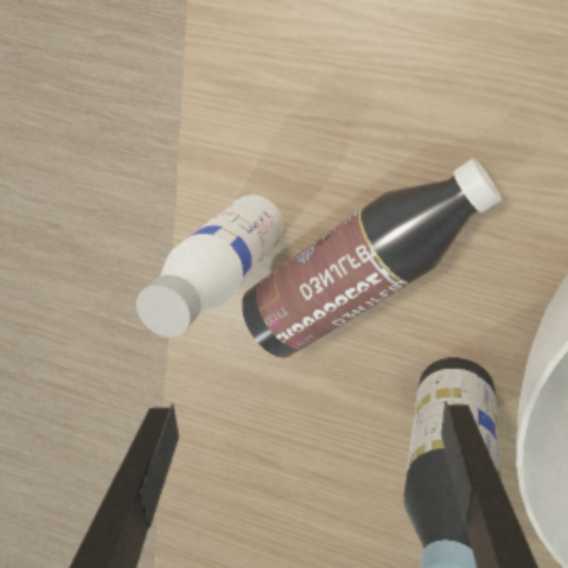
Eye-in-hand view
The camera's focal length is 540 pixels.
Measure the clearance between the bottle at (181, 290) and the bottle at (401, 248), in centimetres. 1 cm
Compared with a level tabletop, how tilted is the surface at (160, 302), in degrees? 0°
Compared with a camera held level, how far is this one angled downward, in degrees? 58°
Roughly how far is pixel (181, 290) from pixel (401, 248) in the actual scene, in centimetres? 13 cm
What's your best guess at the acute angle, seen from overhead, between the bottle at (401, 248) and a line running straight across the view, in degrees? 42°
